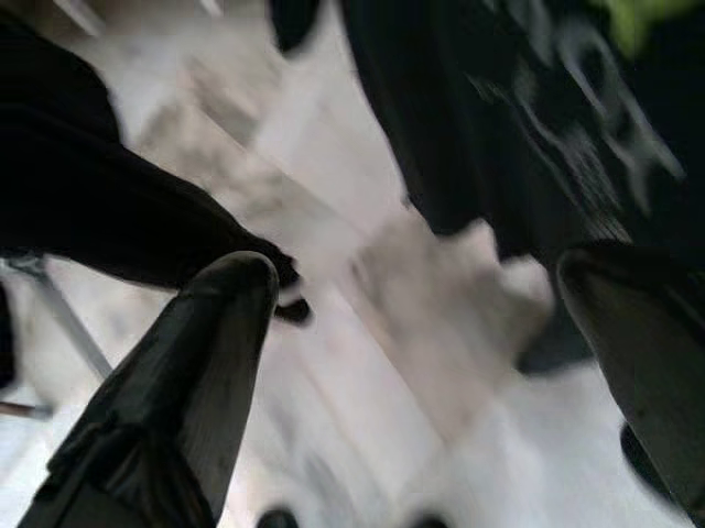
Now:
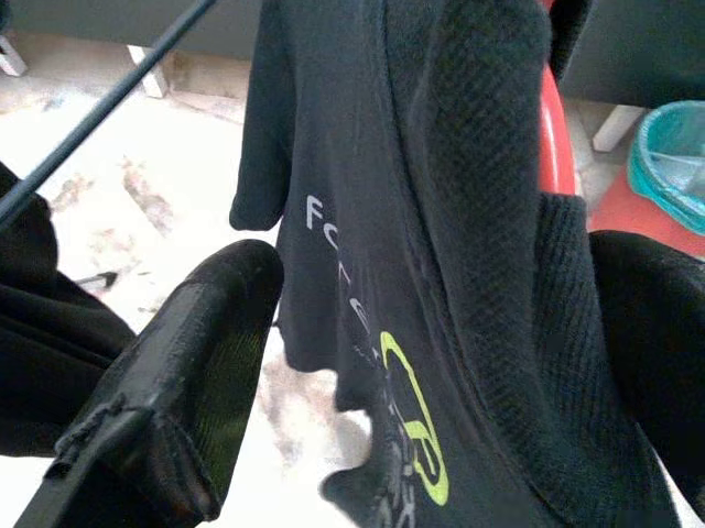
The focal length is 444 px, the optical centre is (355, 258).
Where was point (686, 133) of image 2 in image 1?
out of view
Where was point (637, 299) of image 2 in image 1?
out of view
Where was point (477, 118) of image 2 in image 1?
moved
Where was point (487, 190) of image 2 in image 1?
moved
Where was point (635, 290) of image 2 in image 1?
out of view
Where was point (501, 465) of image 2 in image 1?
out of view
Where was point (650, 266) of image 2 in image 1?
out of view
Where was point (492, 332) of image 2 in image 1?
out of view
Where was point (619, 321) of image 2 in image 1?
out of view
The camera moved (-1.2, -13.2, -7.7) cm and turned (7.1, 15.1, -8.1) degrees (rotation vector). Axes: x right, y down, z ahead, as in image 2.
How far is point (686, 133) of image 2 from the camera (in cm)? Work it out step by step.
Same point in image 1: out of view, so can't triangulate
Depth by eye ≈ 80.3 cm
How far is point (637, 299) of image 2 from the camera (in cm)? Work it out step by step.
Same point in image 1: out of view, so can't triangulate
Depth by eye ≈ 7.7 cm
